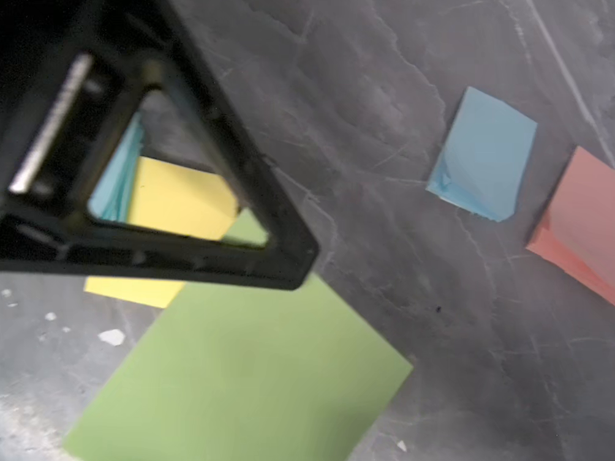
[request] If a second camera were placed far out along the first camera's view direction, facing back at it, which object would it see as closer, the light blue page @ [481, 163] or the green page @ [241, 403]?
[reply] the light blue page
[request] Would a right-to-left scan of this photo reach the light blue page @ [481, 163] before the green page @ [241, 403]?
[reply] yes
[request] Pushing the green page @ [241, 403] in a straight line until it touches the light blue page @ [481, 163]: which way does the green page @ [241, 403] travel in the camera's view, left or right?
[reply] right
